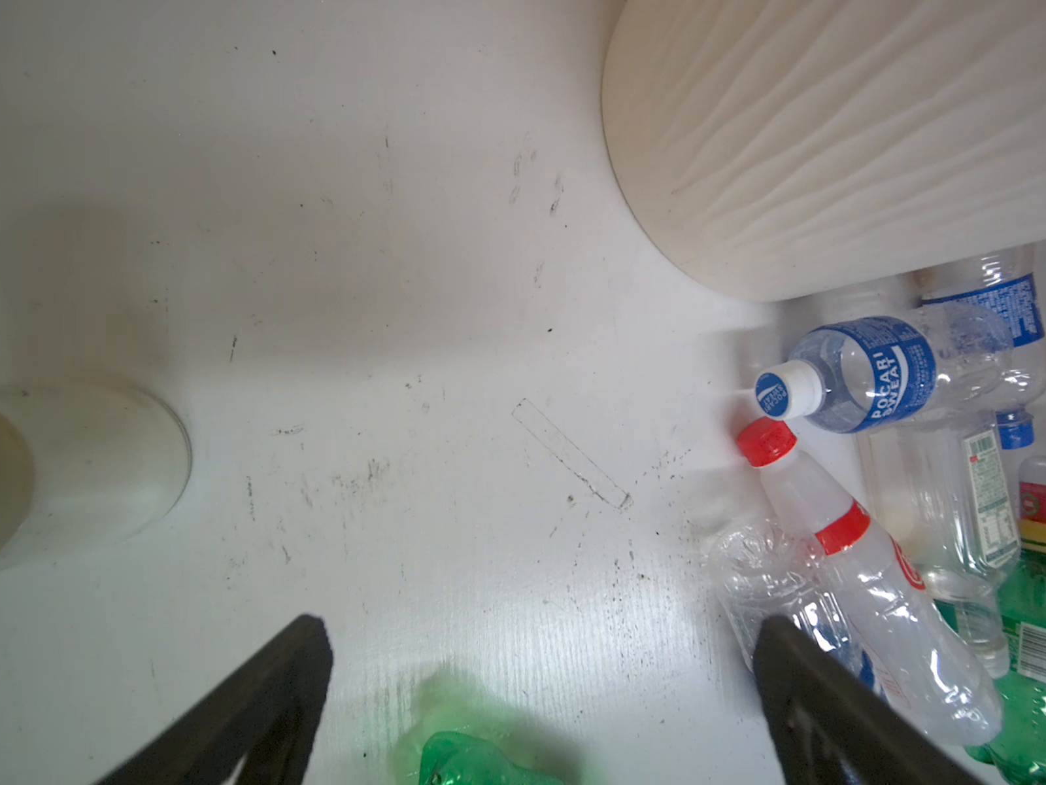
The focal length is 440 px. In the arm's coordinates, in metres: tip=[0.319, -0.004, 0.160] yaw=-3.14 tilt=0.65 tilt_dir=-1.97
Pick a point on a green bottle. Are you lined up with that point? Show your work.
Green bottle: at (1039, 750)
Spot straight below the gripper: (465, 525)
Offset right in the picture: about 0.361 m
Offset up in the picture: about -0.142 m
Picture right, in the arm's axes = (cos(yaw), sin(yaw)) = (cos(-3.14), sin(-3.14)) = (-1.000, -0.002)
Picture up, in the arm's axes = (-sin(yaw), cos(yaw)) = (0.002, -1.000)
Move = offset right * picture right + offset up * picture up = 0.361 * (-1.000, -0.002) + (-0.142) * (0.002, -1.000) = (-0.361, 0.141) m
Target = tip + move = (0.319, -0.004) + (-0.361, 0.141) = (-0.042, 0.137) m
Distance to move = sqrt((-0.361)^2 + 0.141^2) = 0.388 m
Lined up (within 0.02 m)? 0.388 >= 0.02, so no
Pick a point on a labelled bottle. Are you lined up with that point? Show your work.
Labelled bottle: at (878, 369)
Spot straight below the gripper: (465, 525)
Offset right in the picture: about 0.214 m
Offset up in the picture: about 0.078 m
Picture right, in the arm's axes = (cos(yaw), sin(yaw)) = (cos(-3.14), sin(-3.14)) = (-1.000, -0.002)
Picture up, in the arm's axes = (-sin(yaw), cos(yaw)) = (0.002, -1.000)
Move = offset right * picture right + offset up * picture up = 0.214 * (-1.000, -0.002) + 0.078 * (0.002, -1.000) = (-0.214, -0.078) m
Target = tip + move = (0.319, -0.004) + (-0.214, -0.078) = (0.105, -0.082) m
Distance to move = sqrt((-0.214)^2 + (-0.078)^2) = 0.228 m
Lined up (within 0.02 m)? 0.228 >= 0.02, so no
